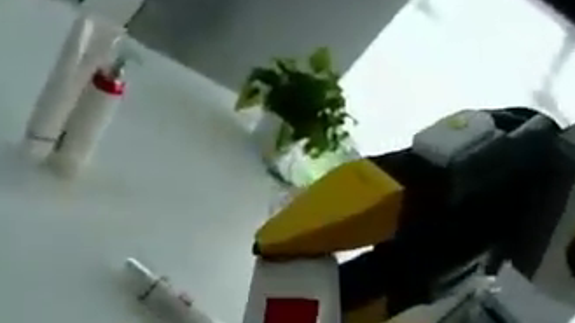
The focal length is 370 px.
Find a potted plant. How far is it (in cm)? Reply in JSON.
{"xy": [301, 100], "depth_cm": 114.3}
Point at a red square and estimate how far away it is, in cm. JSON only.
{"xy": [289, 318], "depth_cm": 9.4}
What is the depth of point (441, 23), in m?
2.404
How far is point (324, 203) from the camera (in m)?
0.115
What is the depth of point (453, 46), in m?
2.358
